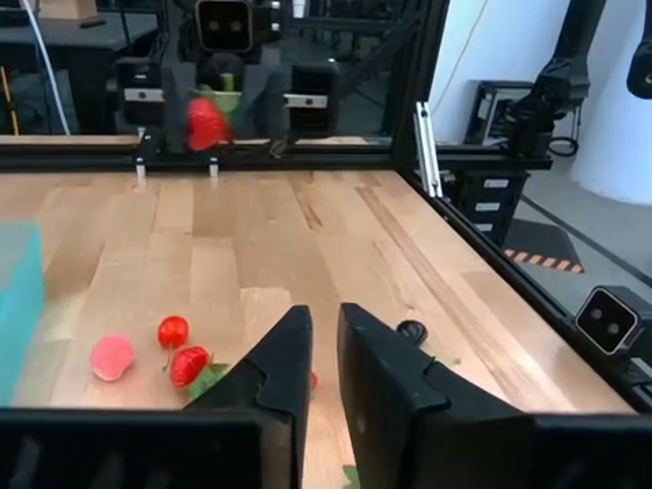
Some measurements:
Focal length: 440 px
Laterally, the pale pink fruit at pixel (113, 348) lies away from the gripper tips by 5.3 inches to the left.
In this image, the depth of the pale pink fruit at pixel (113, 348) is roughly 12.4 inches.
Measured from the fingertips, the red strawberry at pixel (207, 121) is 8.9 inches away.
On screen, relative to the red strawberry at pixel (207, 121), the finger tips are lower.
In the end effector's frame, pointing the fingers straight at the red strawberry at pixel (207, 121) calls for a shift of 2.5 inches to the left and 1.4 inches up.
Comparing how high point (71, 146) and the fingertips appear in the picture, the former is higher.
